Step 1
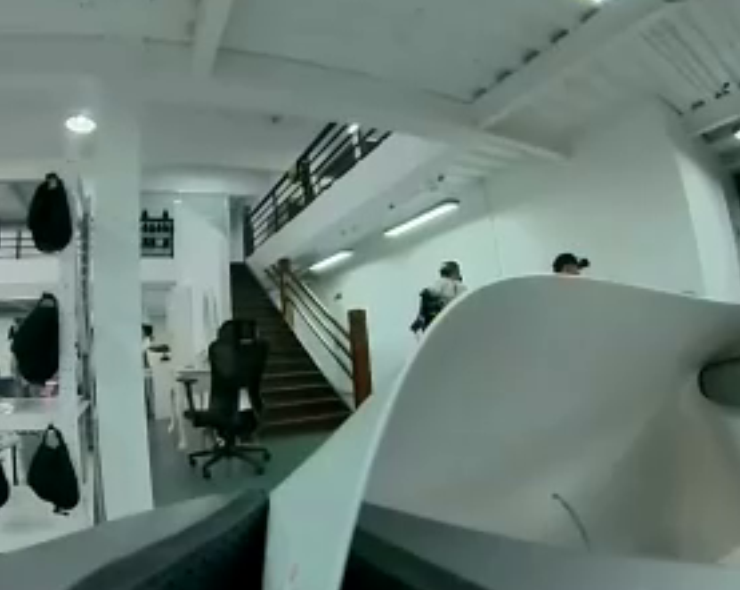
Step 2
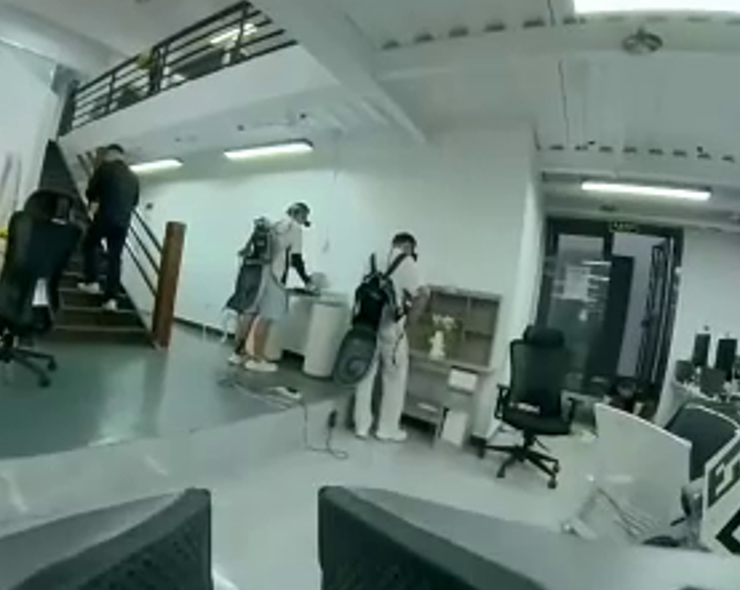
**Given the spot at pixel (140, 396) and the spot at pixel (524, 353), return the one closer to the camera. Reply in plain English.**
The nearer one is the spot at pixel (140, 396).

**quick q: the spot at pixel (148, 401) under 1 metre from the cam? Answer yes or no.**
no

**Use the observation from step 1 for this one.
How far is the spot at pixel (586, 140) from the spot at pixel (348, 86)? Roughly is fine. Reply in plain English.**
2.3 metres

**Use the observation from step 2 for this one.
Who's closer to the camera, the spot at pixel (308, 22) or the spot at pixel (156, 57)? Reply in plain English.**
The closer one is the spot at pixel (308, 22).

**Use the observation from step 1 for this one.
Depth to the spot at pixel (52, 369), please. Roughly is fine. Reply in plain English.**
Its depth is about 1.0 metres.

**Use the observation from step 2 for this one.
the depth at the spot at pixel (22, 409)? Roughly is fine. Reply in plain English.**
About 1.4 metres from the camera.

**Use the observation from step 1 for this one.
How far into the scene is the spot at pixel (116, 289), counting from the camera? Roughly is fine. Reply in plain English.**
That's 1.5 metres.

